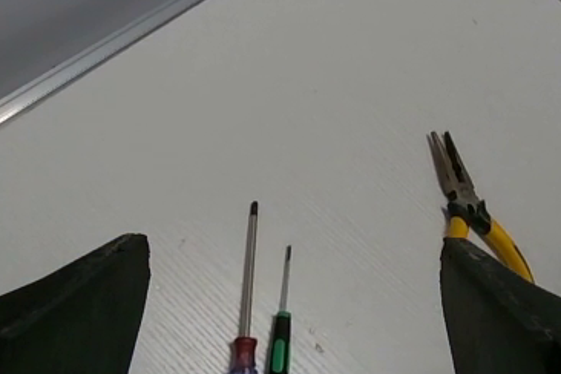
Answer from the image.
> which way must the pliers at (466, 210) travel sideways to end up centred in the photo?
Left
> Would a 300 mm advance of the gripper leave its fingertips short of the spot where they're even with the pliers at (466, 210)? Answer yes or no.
No
